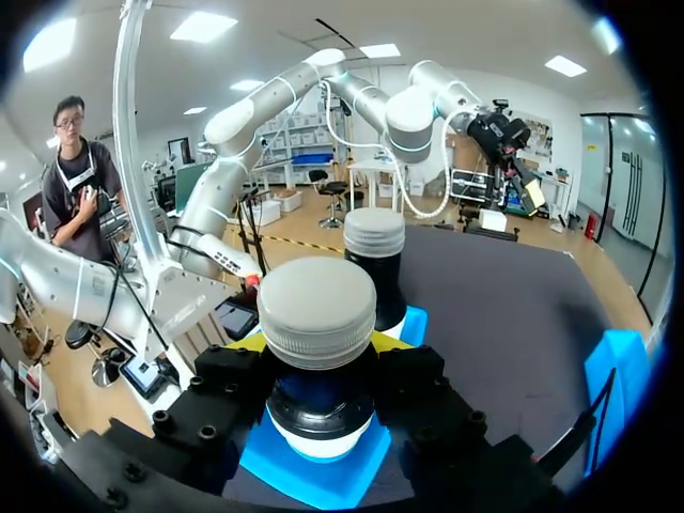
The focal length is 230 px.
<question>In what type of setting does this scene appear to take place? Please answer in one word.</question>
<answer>Laboratory.</answer>
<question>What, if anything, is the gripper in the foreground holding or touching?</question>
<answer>The gripper is holding a dark bottle with a ribbed, pale grey lid.</answer>
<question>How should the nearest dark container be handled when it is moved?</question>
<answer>It should be gripped firmly around its body and kept upright to avoid spilling any contents.</answer>
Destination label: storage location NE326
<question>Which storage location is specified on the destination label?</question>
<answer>The specified storage location is NE326.</answer>
<question>Depth to the held bottle at [317, 308], please. Measure in centimeters. Leave out the unit.</question>
<answer>7.4</answer>
